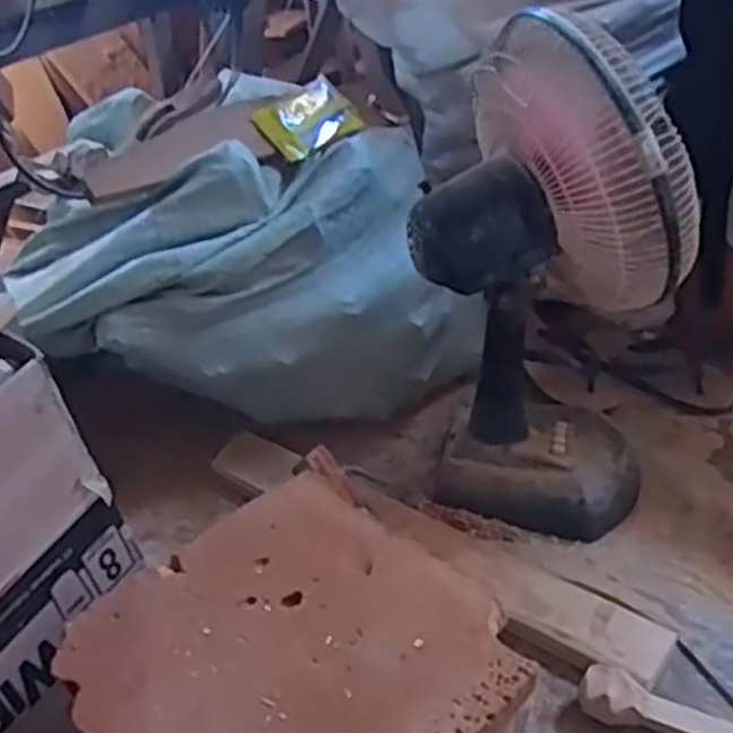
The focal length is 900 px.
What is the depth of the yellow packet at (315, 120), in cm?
120.6
